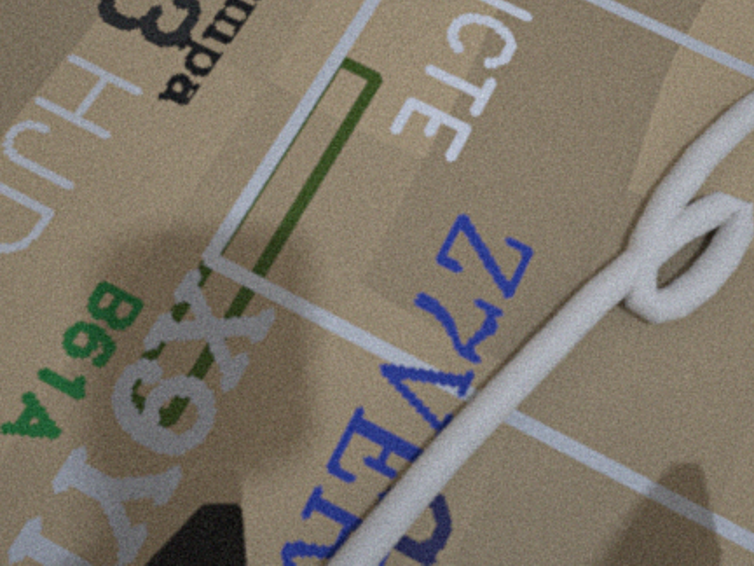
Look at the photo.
the surface at (438, 67) approach depth from the fingertips ... 2.4 inches.
jaw alignment to the surface at (438, 67) ... Left by 0.5 inches; up by 2.8 inches.
the surface at (445, 423) offset from gripper (L/R) ... Left by 0.4 inches.
forward distance from the jaw tips along the gripper's pointing direction to the surface at (445, 423) ... 1.0 inches.
the surface at (445, 423) offset above or below gripper aim (wrist camera) ... Up by 0.2 inches.
